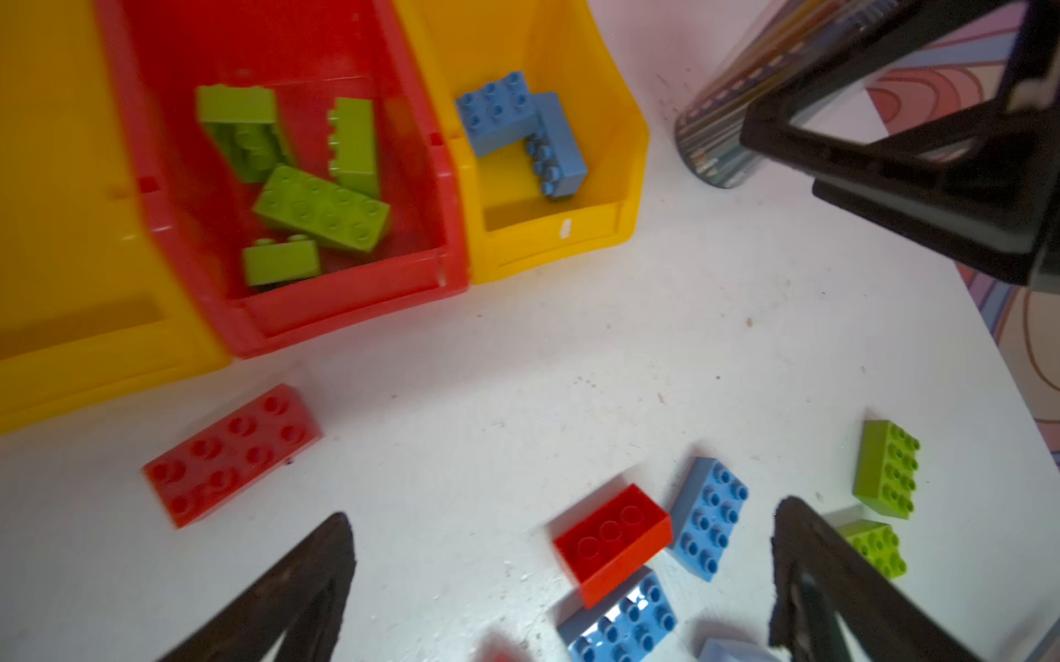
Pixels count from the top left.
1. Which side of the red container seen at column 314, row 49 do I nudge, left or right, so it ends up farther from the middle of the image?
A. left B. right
B.
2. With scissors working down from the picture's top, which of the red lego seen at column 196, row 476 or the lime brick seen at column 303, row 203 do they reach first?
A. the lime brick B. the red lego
A.
